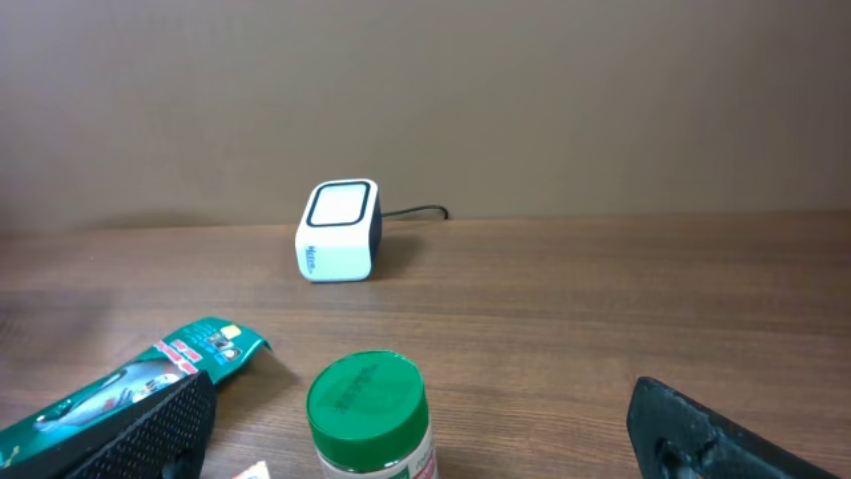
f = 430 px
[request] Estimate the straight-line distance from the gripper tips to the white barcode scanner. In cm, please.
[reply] 42.0
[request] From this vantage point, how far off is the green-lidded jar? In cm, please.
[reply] 22.1
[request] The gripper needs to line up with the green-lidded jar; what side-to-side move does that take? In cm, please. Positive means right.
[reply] -2.8
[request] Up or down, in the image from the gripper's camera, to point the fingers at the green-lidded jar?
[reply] down
